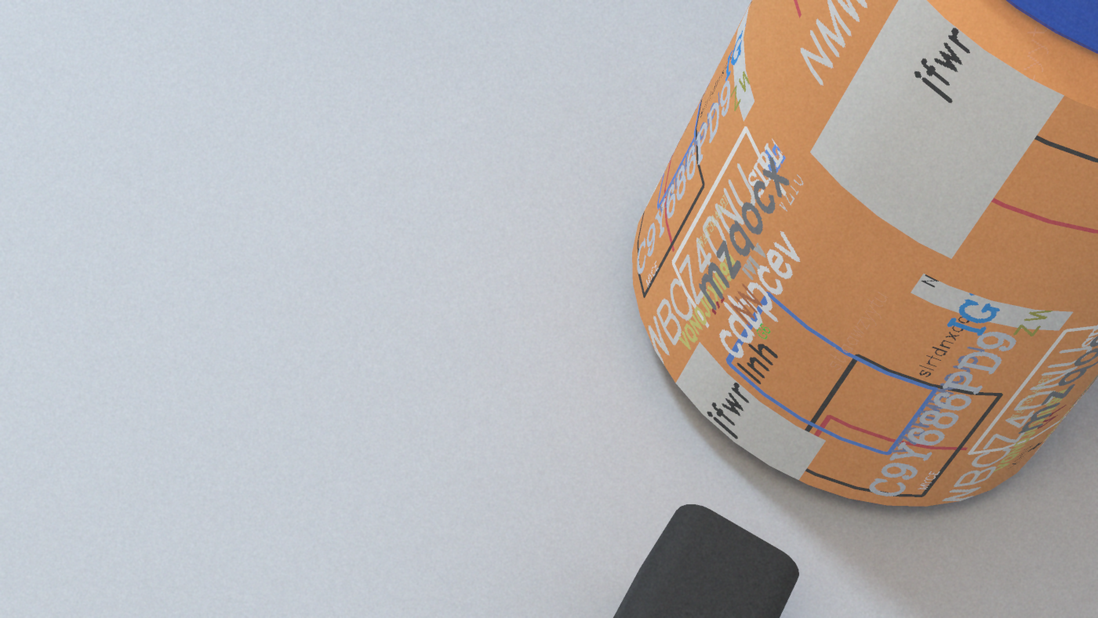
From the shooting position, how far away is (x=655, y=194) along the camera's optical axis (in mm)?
418

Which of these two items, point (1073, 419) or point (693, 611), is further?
point (1073, 419)

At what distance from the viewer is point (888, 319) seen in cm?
36.7

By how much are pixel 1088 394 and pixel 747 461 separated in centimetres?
8.0

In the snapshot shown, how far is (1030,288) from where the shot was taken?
14.02 inches

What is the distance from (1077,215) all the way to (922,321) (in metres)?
0.034

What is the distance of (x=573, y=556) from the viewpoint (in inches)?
15.12

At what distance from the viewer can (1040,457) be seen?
0.430m

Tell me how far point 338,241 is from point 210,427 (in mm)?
50

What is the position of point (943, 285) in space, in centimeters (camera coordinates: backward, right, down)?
(-35.8, 6.2, -0.4)

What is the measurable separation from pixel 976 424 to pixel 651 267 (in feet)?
0.214

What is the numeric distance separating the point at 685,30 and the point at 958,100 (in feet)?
0.480

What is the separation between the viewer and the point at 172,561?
0.360 m

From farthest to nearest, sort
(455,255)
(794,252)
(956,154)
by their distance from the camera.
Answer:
(455,255), (794,252), (956,154)

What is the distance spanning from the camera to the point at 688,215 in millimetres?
394

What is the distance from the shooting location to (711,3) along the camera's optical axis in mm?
482

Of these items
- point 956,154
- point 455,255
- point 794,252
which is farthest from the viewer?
point 455,255

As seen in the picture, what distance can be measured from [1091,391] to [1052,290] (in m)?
0.094

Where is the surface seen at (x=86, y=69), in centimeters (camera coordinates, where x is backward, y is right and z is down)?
(-41.8, -8.5, -4.4)

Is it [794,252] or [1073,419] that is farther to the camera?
[1073,419]

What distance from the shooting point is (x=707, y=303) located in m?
0.392

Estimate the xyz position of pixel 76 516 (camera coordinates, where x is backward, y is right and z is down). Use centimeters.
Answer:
(-36.0, -7.5, 3.3)

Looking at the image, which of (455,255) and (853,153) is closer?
(853,153)
